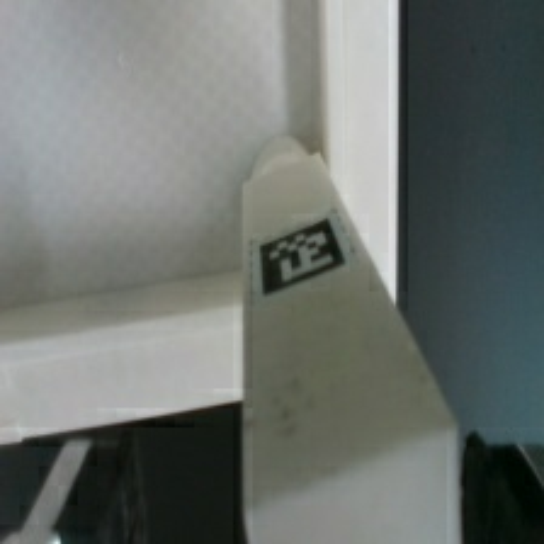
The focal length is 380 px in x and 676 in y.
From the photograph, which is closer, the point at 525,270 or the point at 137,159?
the point at 137,159

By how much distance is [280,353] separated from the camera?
0.265 feet

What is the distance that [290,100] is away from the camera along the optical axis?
0.176 m

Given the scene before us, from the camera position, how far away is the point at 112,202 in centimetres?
18.2

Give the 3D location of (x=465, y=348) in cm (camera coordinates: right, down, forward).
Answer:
(10.2, 2.5, 20.8)

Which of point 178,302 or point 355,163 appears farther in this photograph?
point 178,302

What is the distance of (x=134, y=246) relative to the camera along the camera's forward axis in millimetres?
187

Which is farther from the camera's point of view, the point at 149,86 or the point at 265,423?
the point at 149,86

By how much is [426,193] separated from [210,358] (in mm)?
114

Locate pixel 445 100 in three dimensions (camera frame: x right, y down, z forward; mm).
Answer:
(80, -44, 182)

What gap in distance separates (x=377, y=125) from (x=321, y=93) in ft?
0.094

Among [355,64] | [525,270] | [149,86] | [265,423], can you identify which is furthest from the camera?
[525,270]

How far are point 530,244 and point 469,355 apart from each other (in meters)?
0.044

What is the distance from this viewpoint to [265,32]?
0.170 metres

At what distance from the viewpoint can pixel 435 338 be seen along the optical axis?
206mm

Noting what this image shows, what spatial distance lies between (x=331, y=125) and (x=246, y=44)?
4.6cm

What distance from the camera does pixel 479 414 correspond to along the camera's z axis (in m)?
0.216

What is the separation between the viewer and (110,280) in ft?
0.623

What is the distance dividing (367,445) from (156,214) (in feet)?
0.474

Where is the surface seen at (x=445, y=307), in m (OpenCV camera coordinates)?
(0.089, 0.012, 0.202)

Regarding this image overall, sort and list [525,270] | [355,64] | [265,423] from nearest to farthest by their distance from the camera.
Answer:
[265,423]
[355,64]
[525,270]

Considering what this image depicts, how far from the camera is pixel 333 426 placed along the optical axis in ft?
0.217

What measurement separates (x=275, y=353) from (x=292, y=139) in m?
0.105
